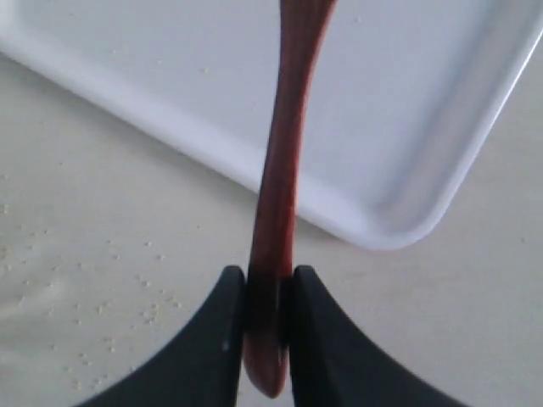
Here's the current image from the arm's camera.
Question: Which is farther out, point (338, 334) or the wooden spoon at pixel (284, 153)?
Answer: wooden spoon at pixel (284, 153)

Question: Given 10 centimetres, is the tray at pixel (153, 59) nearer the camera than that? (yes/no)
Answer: No.

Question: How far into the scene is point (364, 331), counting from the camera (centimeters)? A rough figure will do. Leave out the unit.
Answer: 21

